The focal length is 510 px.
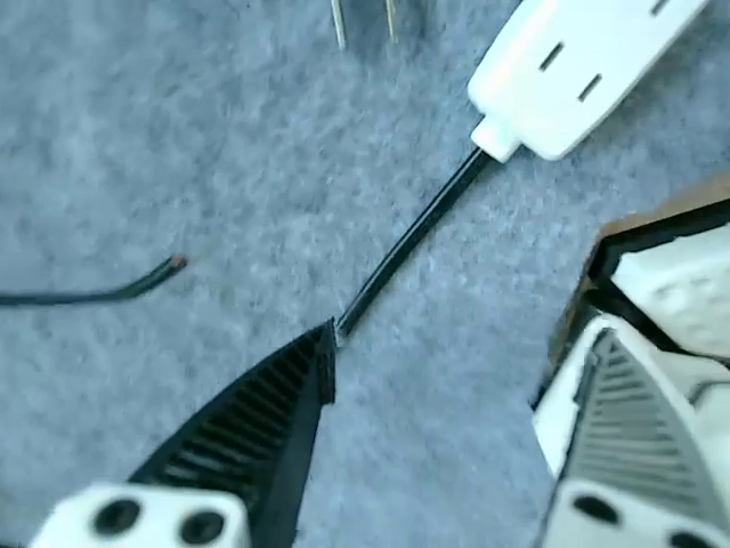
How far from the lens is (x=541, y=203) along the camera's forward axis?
15.1 cm

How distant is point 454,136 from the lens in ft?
0.468

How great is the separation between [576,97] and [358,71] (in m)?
0.054

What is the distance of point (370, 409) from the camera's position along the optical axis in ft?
0.604

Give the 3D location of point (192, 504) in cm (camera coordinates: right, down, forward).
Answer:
(-2.5, 3.3, 7.5)

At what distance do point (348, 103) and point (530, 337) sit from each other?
0.096 metres

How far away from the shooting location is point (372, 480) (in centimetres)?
19.9

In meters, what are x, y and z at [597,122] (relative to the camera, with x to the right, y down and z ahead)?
(0.056, -0.037, 0.125)

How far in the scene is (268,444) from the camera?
93 millimetres

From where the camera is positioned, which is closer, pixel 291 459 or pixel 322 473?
pixel 291 459

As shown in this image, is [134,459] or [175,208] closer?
[175,208]

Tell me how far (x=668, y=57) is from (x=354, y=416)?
145 mm

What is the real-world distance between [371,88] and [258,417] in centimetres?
8.8

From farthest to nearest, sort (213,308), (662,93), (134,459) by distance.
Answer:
(134,459) → (213,308) → (662,93)

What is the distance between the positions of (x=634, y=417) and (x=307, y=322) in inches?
3.91

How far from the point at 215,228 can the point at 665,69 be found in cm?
13.2

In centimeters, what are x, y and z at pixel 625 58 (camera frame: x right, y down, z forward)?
(5.9, -4.9, 11.7)

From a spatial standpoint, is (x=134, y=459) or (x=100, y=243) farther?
(x=134, y=459)

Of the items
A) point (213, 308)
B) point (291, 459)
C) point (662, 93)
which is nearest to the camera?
point (291, 459)

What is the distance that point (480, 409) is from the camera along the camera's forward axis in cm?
18.6

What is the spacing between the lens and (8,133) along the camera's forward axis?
0.139 m

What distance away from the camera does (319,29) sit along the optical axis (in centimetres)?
13.0

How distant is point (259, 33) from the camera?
0.130 meters
